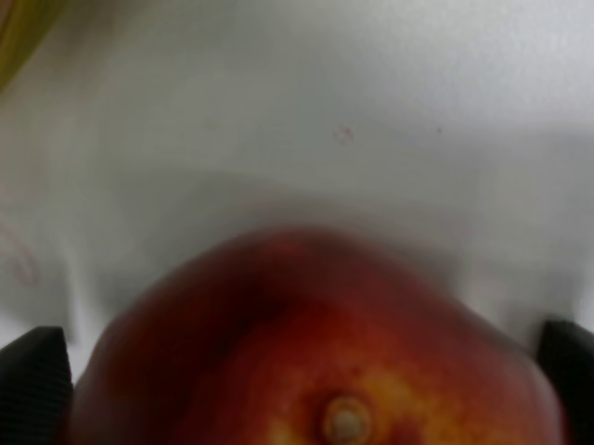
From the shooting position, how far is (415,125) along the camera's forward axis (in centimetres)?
9.7

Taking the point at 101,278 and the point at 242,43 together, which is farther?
the point at 101,278

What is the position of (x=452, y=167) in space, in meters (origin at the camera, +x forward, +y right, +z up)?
(0.099, 0.028, 0.010)

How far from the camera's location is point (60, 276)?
0.389 feet

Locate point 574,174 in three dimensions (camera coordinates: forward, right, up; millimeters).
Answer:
(97, 48, 9)

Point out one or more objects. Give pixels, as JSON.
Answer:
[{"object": "pomegranate", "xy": [316, 352]}]

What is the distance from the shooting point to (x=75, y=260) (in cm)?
11.6

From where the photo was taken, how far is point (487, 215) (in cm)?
10.2

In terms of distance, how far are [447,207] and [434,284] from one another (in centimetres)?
1.6

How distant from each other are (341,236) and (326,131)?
0.021 meters

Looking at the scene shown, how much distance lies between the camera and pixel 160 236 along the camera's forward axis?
11.2 centimetres

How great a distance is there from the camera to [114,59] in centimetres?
10.0

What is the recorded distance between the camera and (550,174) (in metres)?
0.098

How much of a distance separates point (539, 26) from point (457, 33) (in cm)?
1.3

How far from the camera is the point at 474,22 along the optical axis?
0.089m

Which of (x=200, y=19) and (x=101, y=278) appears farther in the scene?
(x=101, y=278)
